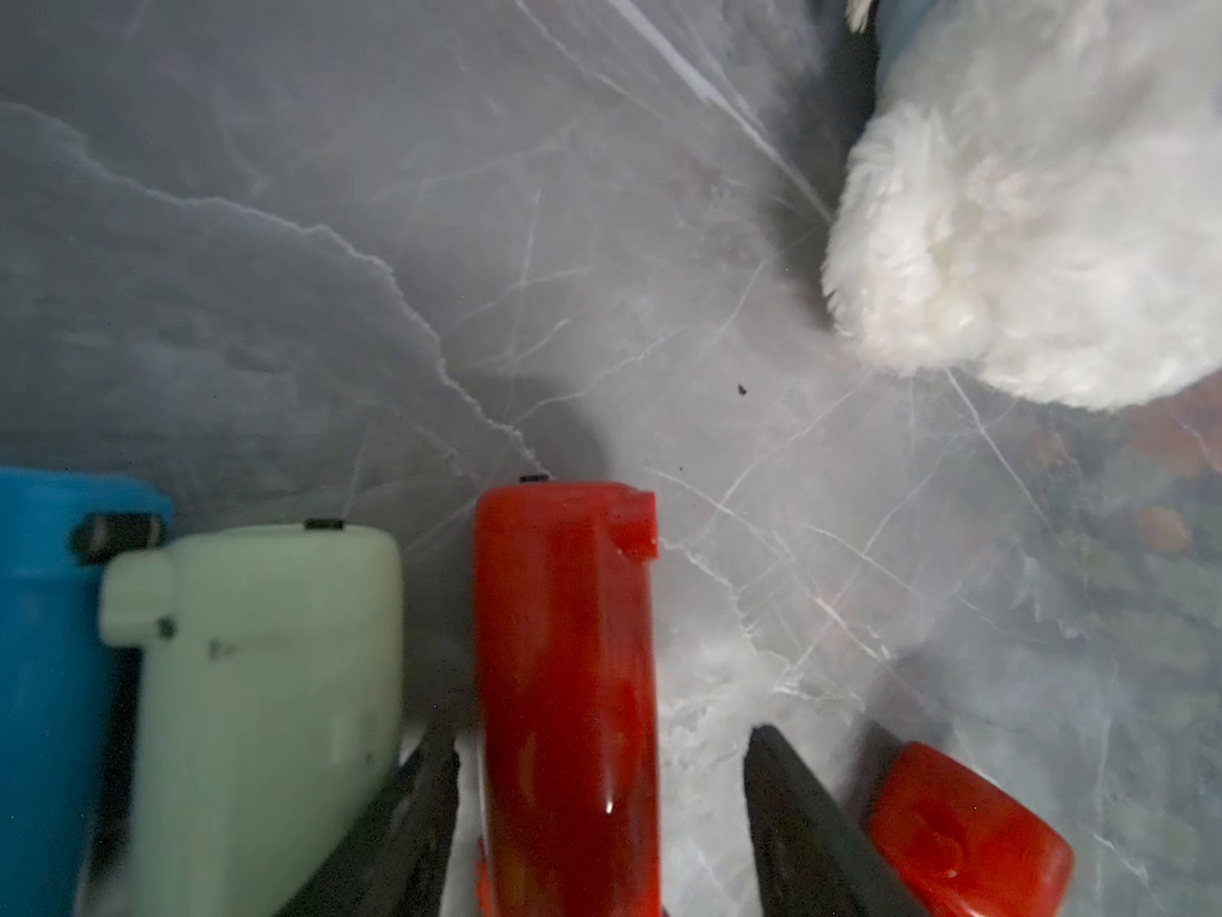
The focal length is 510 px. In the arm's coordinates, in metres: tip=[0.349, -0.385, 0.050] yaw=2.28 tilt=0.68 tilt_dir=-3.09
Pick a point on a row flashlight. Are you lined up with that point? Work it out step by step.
Row flashlight: at (566, 635)
Going straight down, the gripper lands at: (613, 751)
Gap right in the image: about -0.012 m
Gap up in the image: about 0.022 m
Image right, in the arm's axes = (cos(yaw), sin(yaw)) = (cos(2.28), sin(2.28)) = (-0.651, 0.759)
Image up, in the arm's axes = (-sin(yaw), cos(yaw)) = (-0.759, -0.651)
Move = gap right * image right + gap up * image up = -0.012 * (-0.651, 0.759) + 0.022 * (-0.759, -0.651) = (-0.009, -0.023) m
Target = tip + move = (0.349, -0.385) + (-0.009, -0.023) = (0.340, -0.408) m
Length of the move = sqrt((-0.009)^2 + (-0.023)^2) = 0.025 m
Lined up (within 0.02 m)? 0.025 >= 0.02, so no
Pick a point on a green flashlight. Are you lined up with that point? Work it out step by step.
Green flashlight: at (260, 675)
Going straight down, the gripper lands at: (613, 751)
Gap right in the image: about -0.055 m
Gap up in the image: about 0.022 m
Image right, in the arm's axes = (cos(yaw), sin(yaw)) = (cos(2.28), sin(2.28)) = (-0.651, 0.759)
Image up, in the arm's axes = (-sin(yaw), cos(yaw)) = (-0.759, -0.651)
Move = gap right * image right + gap up * image up = -0.055 * (-0.651, 0.759) + 0.022 * (-0.759, -0.651) = (0.019, -0.056) m
Target = tip + move = (0.349, -0.385) + (0.019, -0.056) = (0.368, -0.441) m
Length of the move = sqrt(0.019^2 + (-0.056)^2) = 0.059 m
Lined up (within 0.02 m)? 0.059 >= 0.02, so no
